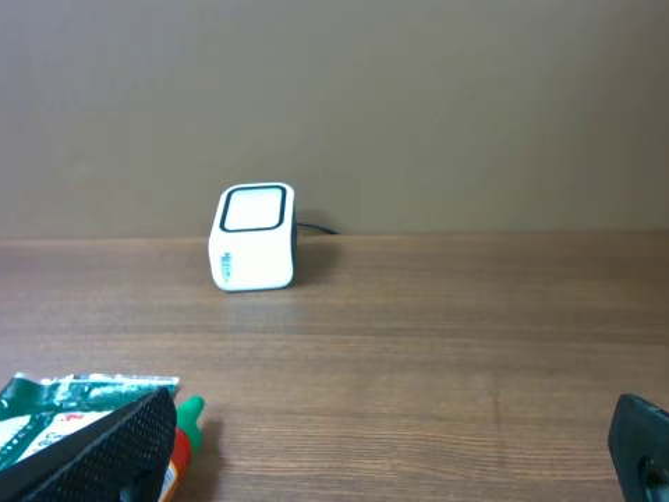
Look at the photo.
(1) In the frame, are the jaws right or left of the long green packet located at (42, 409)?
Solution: Right.
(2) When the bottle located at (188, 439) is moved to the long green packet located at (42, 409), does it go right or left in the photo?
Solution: Left.
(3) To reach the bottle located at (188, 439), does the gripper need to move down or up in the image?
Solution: Down.
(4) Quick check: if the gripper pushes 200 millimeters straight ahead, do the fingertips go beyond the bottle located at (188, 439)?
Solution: Yes.
